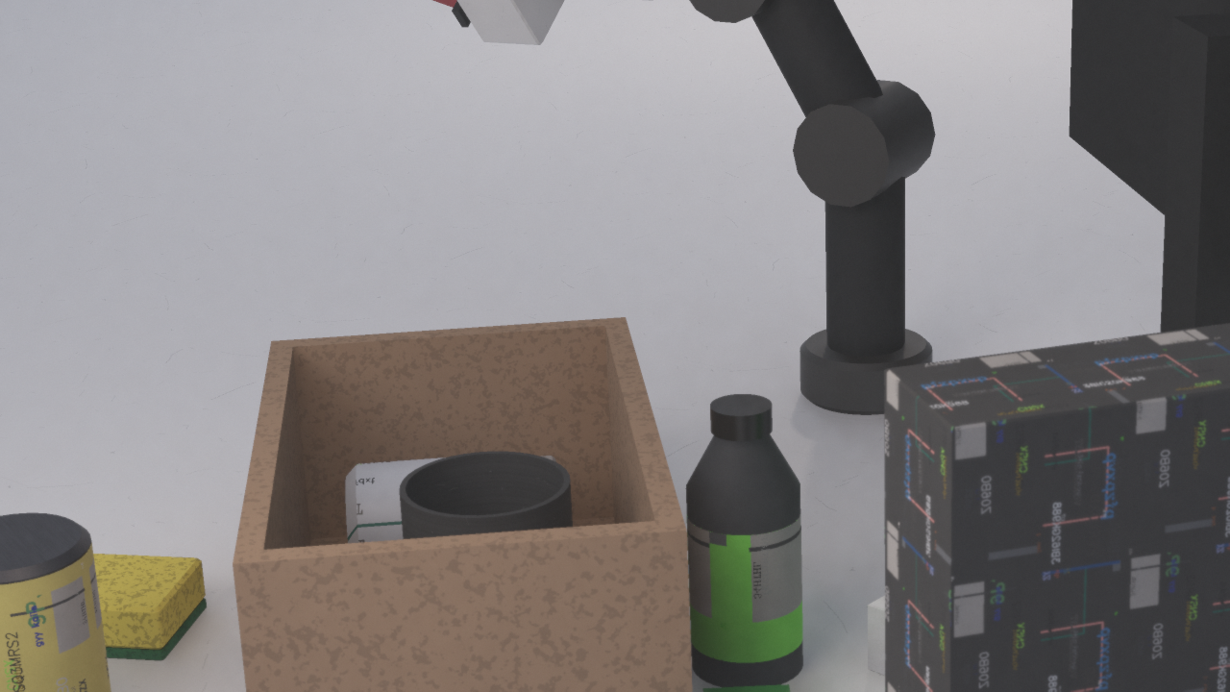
The distance from the camera to the bottle at pixel (745, 552) is 3.6ft.
The distance from the camera to the spot at (607, 376) is 4.2ft.
The distance from the camera to the spot at (374, 531) is 3.9ft.
The distance from the camera to the spot at (436, 677) is 3.3ft.
The distance from the camera to the spot at (1213, 277) is 4.0ft.
The distance from the camera to the spot at (918, 357) is 4.8ft.
The scene depth at the spot at (495, 663) is 3.3ft.
